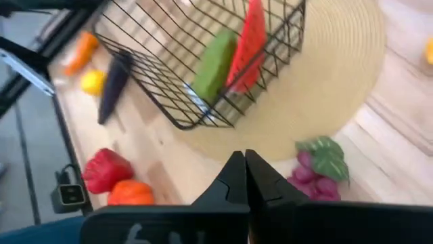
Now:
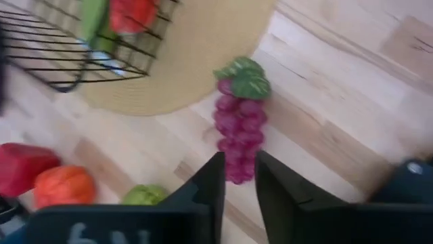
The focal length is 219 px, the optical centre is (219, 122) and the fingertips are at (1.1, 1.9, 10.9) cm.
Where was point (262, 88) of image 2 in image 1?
[343, 172]
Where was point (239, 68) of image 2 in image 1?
[320, 146]
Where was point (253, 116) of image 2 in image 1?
[328, 195]
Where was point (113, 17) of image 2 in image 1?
[228, 78]
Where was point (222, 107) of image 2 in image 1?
[299, 177]
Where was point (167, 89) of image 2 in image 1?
[247, 143]
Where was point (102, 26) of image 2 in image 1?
[213, 81]
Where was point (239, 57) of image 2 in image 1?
[323, 136]
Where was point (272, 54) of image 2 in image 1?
[355, 142]
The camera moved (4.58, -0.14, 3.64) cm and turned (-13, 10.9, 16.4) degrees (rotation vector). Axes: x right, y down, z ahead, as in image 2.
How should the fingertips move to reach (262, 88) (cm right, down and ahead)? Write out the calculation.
In image 1: (343, 172)
Lens distortion: small
Corrected for the turn = (343, 172) rotated by (13, -10.9, -16.4) degrees = (294, 92)
Disparity in x = 294 - 262 = 32 px
Pixels from centre = 294 - 219 = 75 px
Depth = (focal length * move right - pixels from centre * move ahead) / disparity = (219 * 4.58 - 75 * 3.64) / 32 = (1003.02 - 273) / 32 = 730.02 / 32 = 22.8 cm
Right of the camera = (x - centre x) * depth / focal length = (262 - 219) * 22.8 / 219 = 4.5 cm
Down from the camera = (y - centre y) * depth / focal length = (88 - 122) * 22.8 / 219 = -3.5 cm
Offset = (right, down, depth) - fingertips = (4.5, -3.5, 22.8) - (1.1, 1.9, 10.9) = (3.4, -5.4, 11.9) cm
Between the fingers? no
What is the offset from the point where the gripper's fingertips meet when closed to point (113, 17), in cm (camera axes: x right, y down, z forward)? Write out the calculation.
In image 1: (228, 78)
Lens distortion: small
Corrected for the turn = (228, 78) rotated by (13, -10.9, -16.4) degrees = (164, 28)
Disparity in x = 164 - 113 = 51 px
Pixels from centre = 164 - 219 = -55 px
Depth = (focal length * move right - pixels from centre * move ahead) / disparity = (219 * 4.58 - (-55) * 3.64) / 51 = (1003.02 - (-200.2)) / 51 = 1203.22 / 51 = 23.6 cm
Right of the camera ≈ -11.5 cm
Down from the camera ≈ -11.4 cm
Offset = (right, down, depth) - fingertips = (-11.5, -11.4, 23.6) - (1.1, 1.9, 10.9) = (-12.6, -13.3, 12.7) cm
Between the fingers? no
